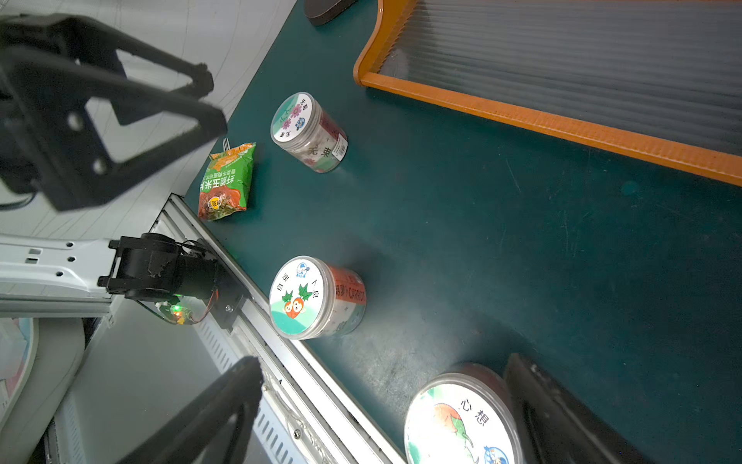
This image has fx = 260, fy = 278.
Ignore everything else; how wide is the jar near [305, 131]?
78 millimetres
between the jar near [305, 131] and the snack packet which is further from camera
The snack packet
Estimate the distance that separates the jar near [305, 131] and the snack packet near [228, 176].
233 millimetres
